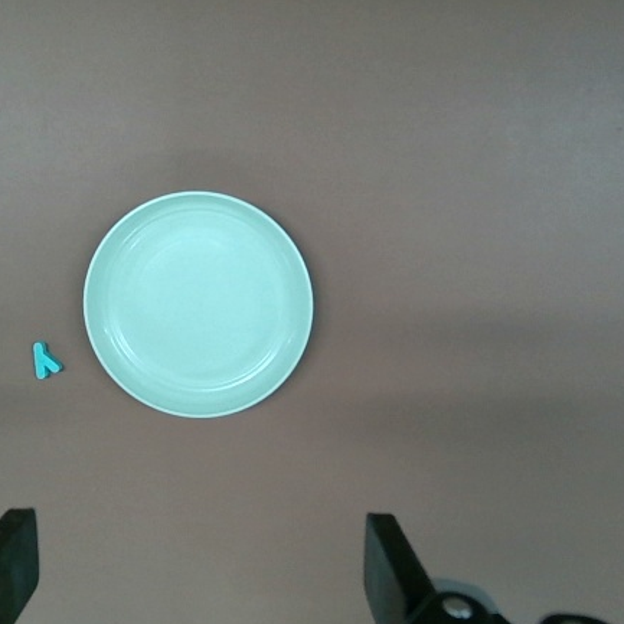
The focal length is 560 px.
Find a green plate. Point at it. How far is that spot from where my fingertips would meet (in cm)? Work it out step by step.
Where the fingertips would meet: pixel (206, 525), depth: about 16.4 cm
Green plate: pixel (199, 294), depth: about 50.0 cm
Ahead = object depth - fingertip depth = 50.0 - 16.4 = 33.6 cm
Right of the fingertips: about -2.8 cm
Down from the fingertips: about -8.4 cm
Straight-line distance = sqrt(ahead^2 + right^2 + down^2) = sqrt(33.6^2 + (-2.8)^2 + (-8.4)^2) = 34.7 cm
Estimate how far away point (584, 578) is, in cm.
55.2
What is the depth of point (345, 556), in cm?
55.6
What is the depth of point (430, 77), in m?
0.461
